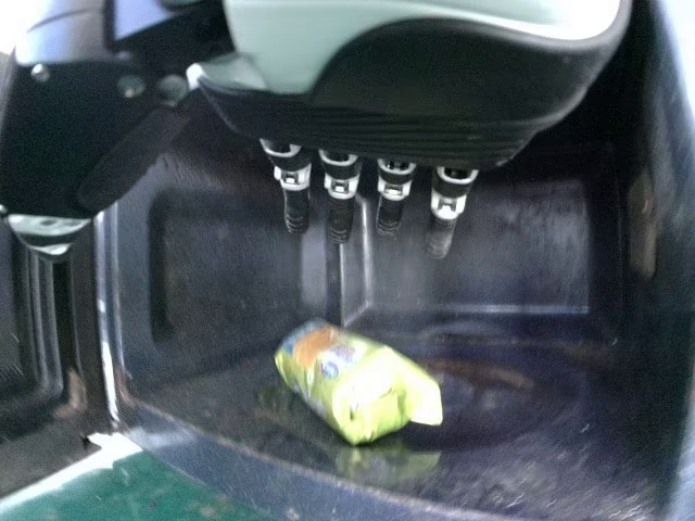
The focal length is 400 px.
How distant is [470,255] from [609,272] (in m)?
0.14

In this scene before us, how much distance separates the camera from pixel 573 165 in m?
0.34

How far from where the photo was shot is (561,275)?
0.34 m

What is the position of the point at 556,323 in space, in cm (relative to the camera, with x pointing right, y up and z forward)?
(17.9, -8.2, 33.6)

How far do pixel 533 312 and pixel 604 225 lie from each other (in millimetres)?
106

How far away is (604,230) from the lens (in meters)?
0.32

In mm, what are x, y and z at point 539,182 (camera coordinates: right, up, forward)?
(168, 50, 355)

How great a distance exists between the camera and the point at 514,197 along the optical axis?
367mm

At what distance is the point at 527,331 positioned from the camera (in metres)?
0.34

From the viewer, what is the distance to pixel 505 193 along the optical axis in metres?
0.37

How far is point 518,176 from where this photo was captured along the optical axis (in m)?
0.36

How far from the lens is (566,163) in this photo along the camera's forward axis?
341 millimetres

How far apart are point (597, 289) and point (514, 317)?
0.09 metres

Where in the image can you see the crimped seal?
[426, 403]
